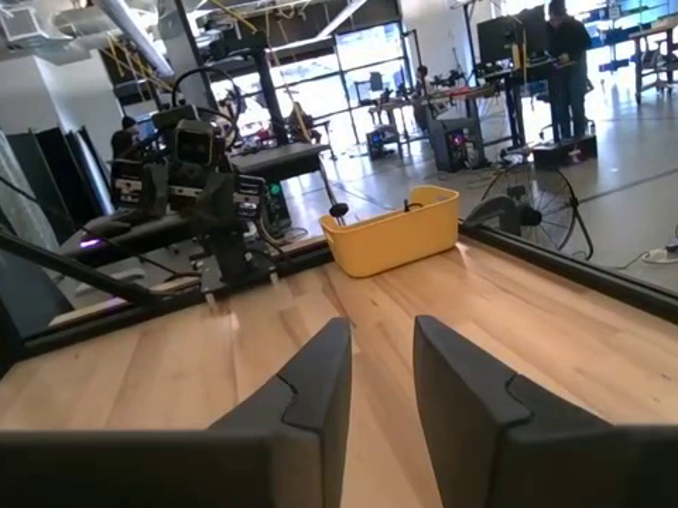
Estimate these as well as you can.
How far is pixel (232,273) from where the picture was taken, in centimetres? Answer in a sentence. Relative to the camera, pixel (232,273) sits at a depth of 73.8 cm.
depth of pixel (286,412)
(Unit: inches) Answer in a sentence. Pixel (286,412) is at a depth of 2.4 in.
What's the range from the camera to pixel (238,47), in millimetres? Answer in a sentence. The camera is separated from pixel (238,47) by 1558 mm.
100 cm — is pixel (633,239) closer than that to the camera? no
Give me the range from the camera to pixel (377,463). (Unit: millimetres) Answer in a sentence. The distance between the lens and pixel (377,463) is 331 mm.
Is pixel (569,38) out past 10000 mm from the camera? no
